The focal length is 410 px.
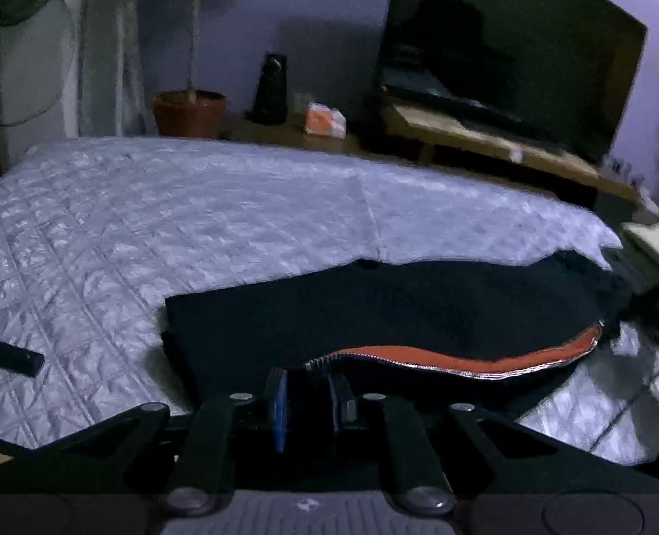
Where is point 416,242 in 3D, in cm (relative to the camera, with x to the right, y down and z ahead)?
(12.0, -3.5, 56.2)

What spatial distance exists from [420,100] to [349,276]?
1100mm

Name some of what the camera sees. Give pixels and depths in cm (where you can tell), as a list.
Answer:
- quilted bed [156, 220]: 49.9 cm
- black jacket [391, 312]
- potted plant [189, 110]: 110.8 cm
- TV [505, 50]: 119.6 cm

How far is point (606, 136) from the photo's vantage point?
4.604ft

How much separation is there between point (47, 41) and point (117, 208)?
2.994ft

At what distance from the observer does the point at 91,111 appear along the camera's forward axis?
1.12m

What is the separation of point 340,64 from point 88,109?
92.4 centimetres

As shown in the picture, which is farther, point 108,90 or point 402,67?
point 402,67

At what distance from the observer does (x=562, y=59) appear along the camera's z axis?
47.35 inches

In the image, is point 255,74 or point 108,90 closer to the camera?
point 108,90

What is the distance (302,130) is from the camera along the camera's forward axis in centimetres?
136.4

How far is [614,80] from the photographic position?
1.24 metres

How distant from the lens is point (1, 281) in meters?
0.35

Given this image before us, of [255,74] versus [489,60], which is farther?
[255,74]

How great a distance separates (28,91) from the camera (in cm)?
96.4

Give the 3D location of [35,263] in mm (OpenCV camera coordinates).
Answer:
(-338, -9, 387)

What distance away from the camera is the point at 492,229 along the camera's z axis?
649 millimetres

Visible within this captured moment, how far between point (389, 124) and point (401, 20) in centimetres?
36.1
